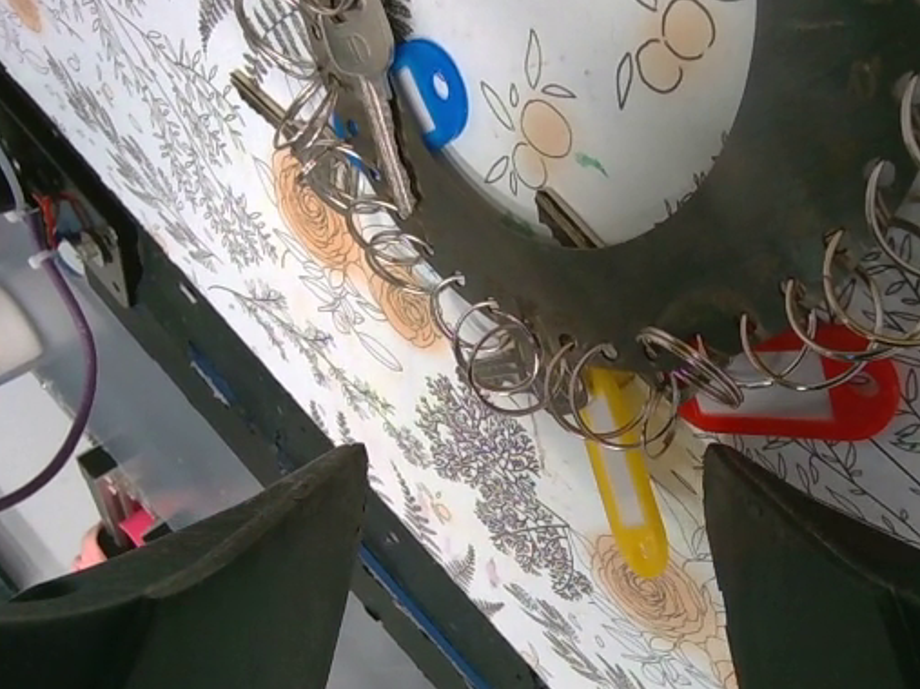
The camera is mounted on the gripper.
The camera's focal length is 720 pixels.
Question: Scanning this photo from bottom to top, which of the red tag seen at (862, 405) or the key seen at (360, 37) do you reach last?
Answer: the key

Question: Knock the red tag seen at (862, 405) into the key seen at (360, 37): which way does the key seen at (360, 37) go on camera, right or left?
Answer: left

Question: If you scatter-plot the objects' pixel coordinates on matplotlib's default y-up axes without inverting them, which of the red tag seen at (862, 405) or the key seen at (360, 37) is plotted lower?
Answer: the key

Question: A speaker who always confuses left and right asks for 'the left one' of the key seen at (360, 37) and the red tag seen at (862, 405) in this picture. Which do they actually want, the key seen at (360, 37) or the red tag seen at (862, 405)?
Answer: the red tag

